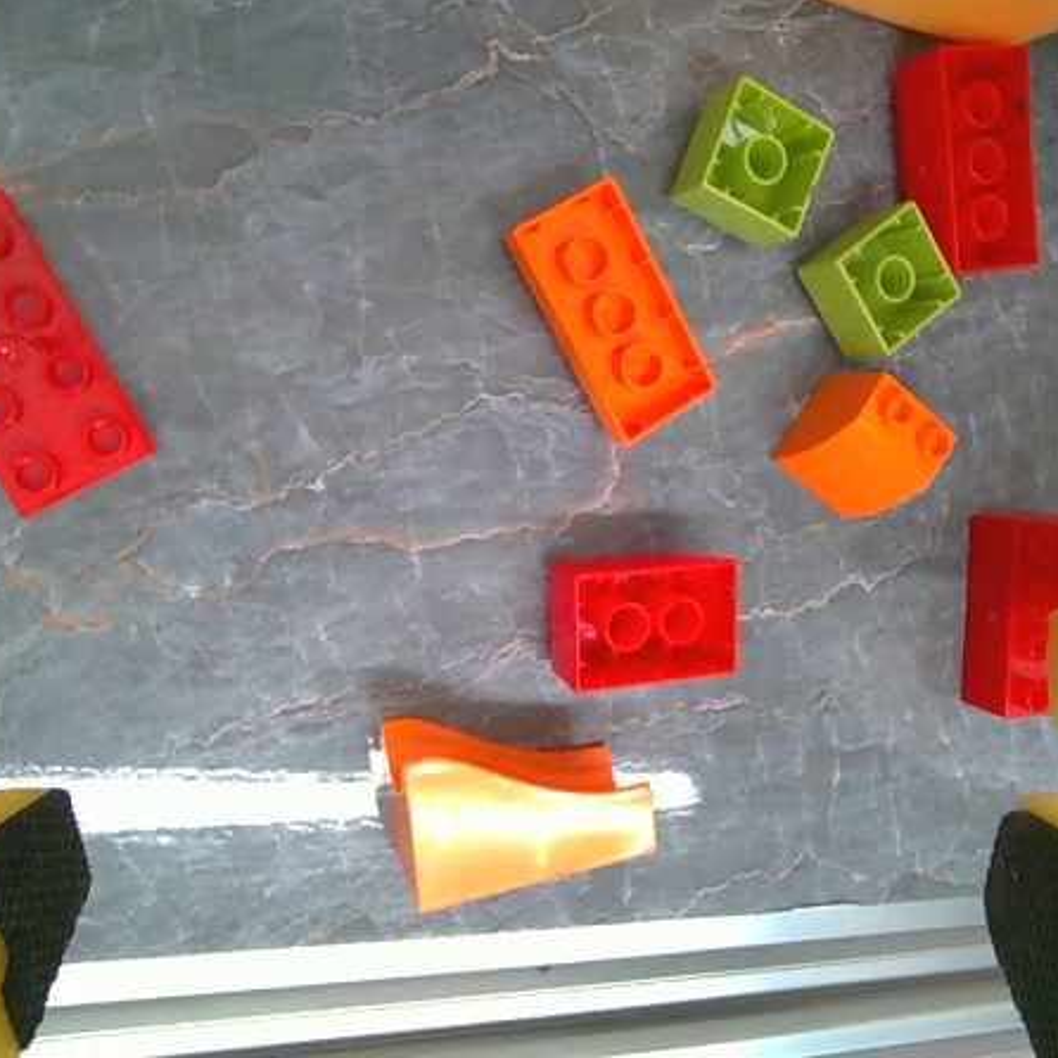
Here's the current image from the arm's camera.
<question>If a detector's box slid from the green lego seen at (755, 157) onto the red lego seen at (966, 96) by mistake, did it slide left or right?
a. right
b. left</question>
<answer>a</answer>
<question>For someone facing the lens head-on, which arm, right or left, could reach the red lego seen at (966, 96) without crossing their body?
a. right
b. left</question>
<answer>b</answer>
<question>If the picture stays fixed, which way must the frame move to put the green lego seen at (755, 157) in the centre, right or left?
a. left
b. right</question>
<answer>b</answer>
